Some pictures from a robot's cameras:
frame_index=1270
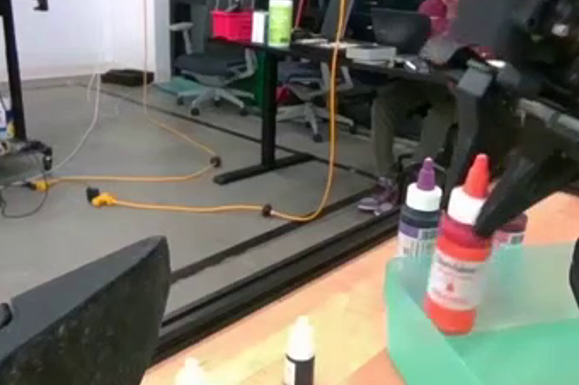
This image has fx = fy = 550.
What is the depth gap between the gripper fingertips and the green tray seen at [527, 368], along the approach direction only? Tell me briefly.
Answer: 0.212 m or so.
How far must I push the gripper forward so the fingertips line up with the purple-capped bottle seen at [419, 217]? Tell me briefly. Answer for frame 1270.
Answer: Close to 0.309 m.
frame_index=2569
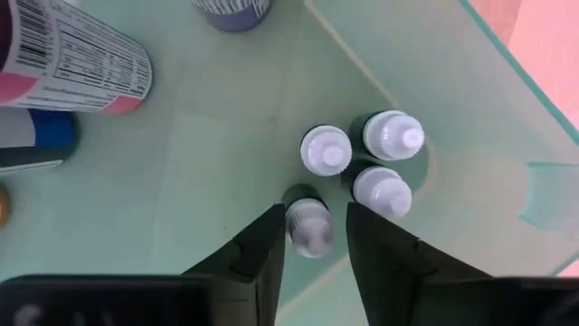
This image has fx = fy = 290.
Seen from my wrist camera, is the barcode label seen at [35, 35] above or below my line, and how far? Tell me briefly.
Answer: Looks like 0.061 m up.
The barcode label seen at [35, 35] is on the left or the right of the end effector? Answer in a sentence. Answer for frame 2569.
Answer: I'd say left.
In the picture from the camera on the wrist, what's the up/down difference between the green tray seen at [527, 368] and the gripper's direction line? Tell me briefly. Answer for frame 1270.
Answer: Approximately 0.204 m down.
